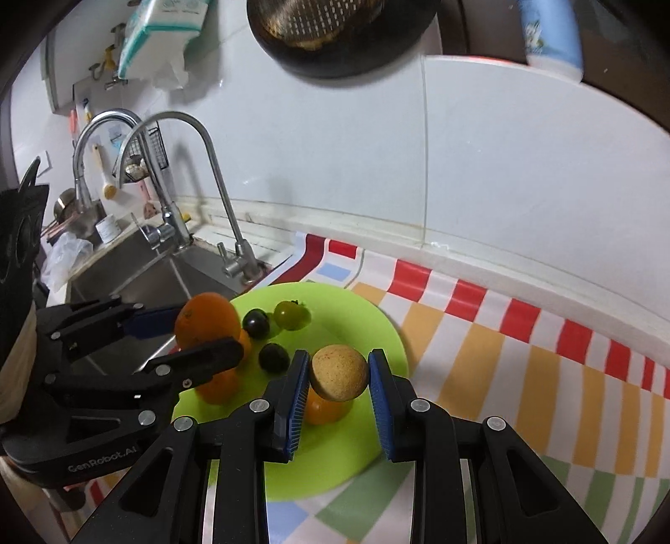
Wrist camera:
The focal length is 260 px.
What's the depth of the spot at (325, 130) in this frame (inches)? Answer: 10.2 in
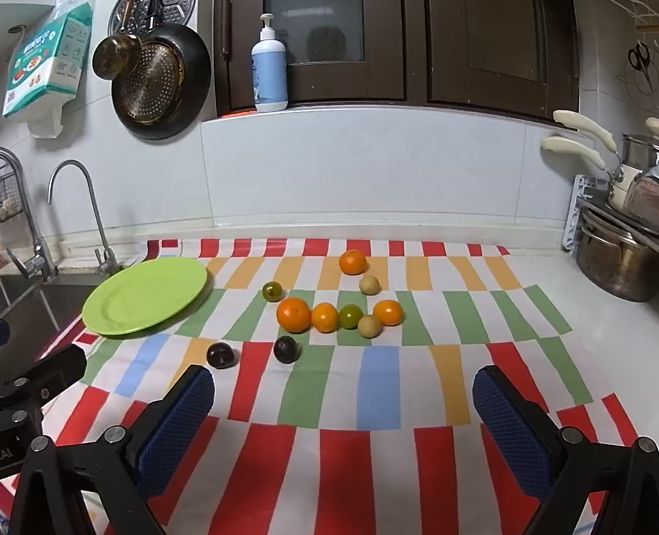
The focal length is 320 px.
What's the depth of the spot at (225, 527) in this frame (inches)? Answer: 6.3 in
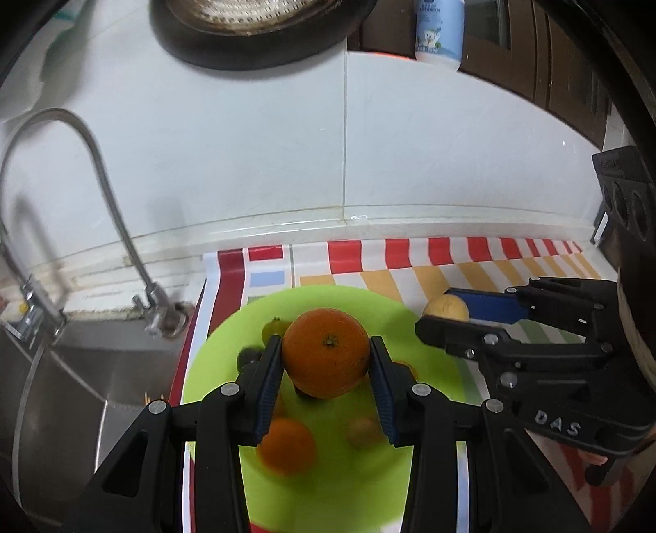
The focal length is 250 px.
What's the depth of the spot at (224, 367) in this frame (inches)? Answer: 7.5 in
